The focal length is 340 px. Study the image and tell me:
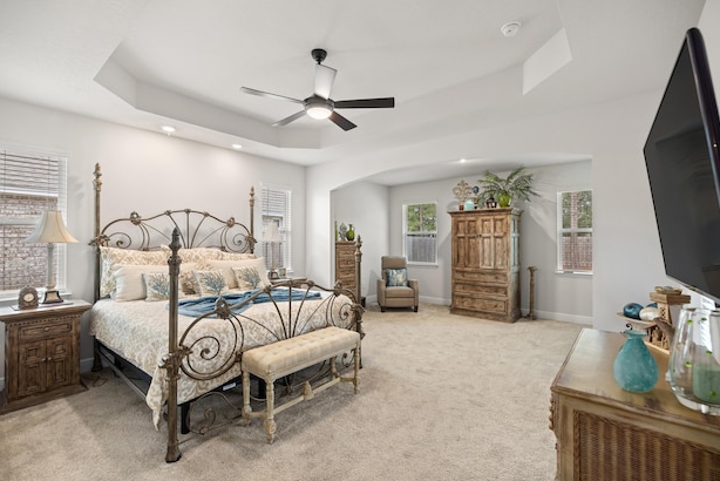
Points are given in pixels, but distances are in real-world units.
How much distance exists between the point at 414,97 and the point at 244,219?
3.11 m

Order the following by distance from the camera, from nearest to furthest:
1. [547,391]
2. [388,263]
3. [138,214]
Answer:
[547,391], [138,214], [388,263]

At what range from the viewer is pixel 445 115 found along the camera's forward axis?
4.02 meters

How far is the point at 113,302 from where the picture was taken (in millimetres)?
3408

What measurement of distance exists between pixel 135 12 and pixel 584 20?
291 centimetres

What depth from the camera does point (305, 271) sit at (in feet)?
20.9

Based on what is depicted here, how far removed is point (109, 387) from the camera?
319 centimetres

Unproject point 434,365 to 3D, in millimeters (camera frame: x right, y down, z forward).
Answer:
(822, 1386, 3756)

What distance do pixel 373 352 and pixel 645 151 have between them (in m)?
3.25

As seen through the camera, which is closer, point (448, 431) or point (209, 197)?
point (448, 431)

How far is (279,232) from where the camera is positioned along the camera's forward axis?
5.87 m

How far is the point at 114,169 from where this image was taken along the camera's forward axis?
3990 millimetres

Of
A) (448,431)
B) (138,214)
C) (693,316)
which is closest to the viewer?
(693,316)

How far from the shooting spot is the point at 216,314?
8.53 ft

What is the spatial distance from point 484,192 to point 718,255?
5.22 m

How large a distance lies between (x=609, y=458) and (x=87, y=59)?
13.2 ft

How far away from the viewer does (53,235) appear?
312cm

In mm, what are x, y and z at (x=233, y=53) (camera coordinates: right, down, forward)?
(-1175, -1738, 3131)

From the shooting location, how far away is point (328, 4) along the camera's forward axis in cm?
248

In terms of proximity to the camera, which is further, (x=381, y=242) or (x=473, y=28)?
(x=381, y=242)

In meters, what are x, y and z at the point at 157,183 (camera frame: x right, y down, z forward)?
(-2.65, -0.74, 4.38)

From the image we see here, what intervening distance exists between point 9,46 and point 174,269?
82.4 inches

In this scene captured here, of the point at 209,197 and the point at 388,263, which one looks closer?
the point at 209,197
